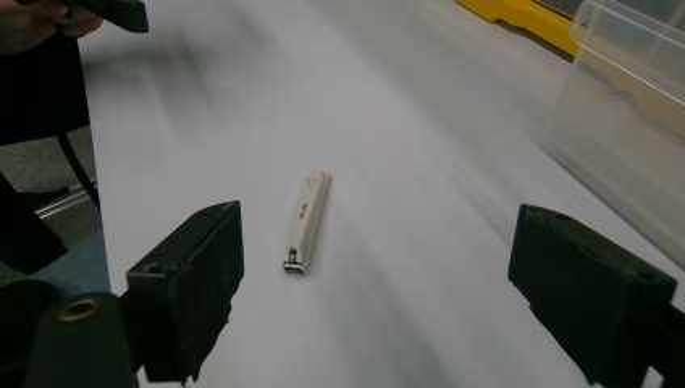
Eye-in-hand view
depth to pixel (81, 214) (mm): 1097
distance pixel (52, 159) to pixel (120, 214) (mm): 1292
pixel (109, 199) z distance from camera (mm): 255
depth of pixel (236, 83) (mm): 311
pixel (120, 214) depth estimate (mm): 246
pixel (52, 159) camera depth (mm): 1210
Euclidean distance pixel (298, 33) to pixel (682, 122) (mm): 300
